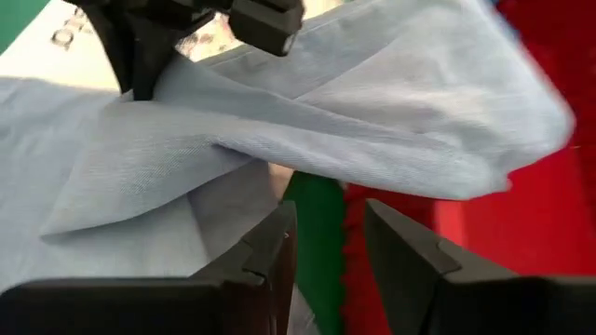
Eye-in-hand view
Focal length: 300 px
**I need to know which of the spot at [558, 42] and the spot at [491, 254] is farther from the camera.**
I think the spot at [558, 42].

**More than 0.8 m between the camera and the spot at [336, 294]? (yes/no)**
no

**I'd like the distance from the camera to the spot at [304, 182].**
The spot at [304, 182] sits about 0.363 m away.

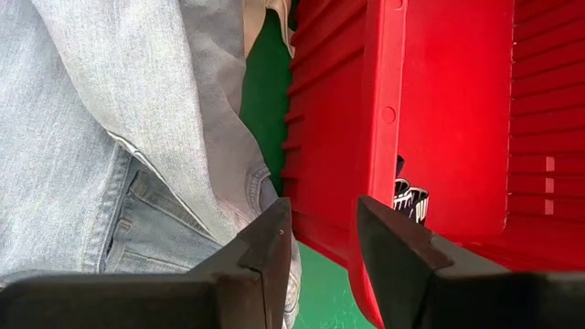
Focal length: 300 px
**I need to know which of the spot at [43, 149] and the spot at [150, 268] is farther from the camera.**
I think the spot at [150, 268].

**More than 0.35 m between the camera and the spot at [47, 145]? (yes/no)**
no

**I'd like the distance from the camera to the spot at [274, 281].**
The spot at [274, 281] sits about 0.070 m away.

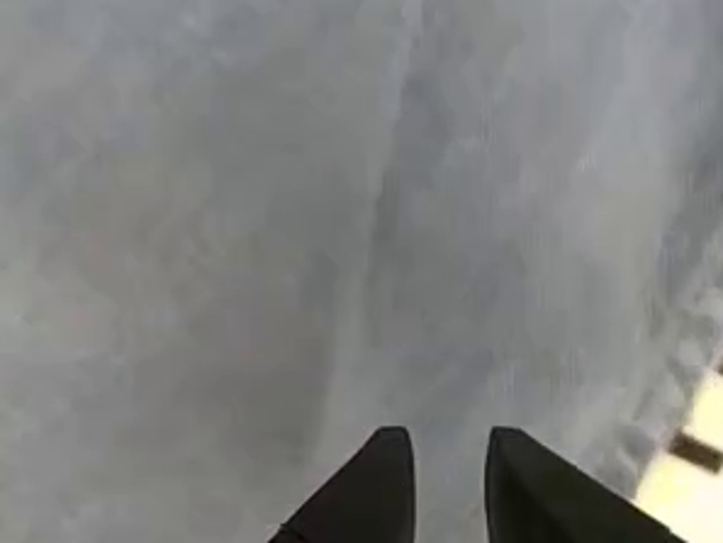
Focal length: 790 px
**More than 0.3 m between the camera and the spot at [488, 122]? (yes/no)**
no

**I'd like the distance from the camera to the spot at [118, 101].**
The spot at [118, 101] sits about 0.139 m away.

